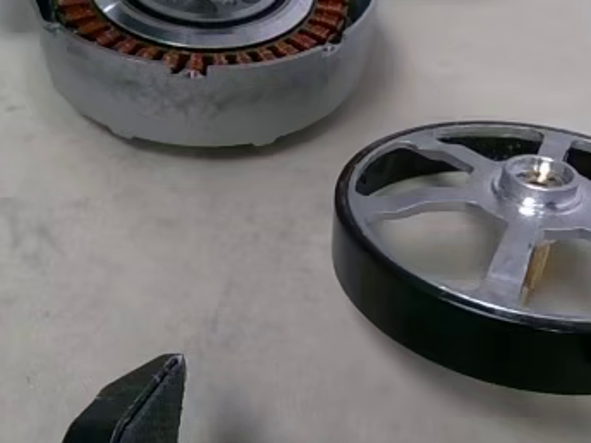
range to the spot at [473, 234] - 15.7 centimeters
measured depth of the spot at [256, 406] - 12.5 centimeters
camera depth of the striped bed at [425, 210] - striped bed not found
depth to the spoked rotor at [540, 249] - 13.0 centimeters
